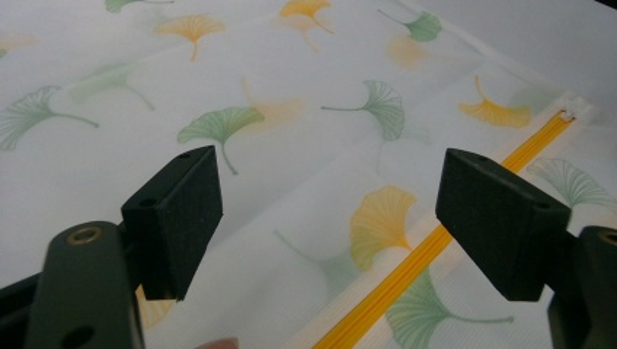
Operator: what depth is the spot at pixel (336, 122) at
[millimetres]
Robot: Approximately 213 millimetres
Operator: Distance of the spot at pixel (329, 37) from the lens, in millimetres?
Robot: Approximately 276 millimetres
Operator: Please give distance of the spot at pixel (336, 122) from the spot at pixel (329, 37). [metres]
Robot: Approximately 0.107 metres
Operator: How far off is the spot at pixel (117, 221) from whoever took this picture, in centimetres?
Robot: Approximately 16.2 centimetres
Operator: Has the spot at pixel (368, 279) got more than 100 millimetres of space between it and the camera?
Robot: Yes
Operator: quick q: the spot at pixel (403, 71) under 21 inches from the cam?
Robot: Yes
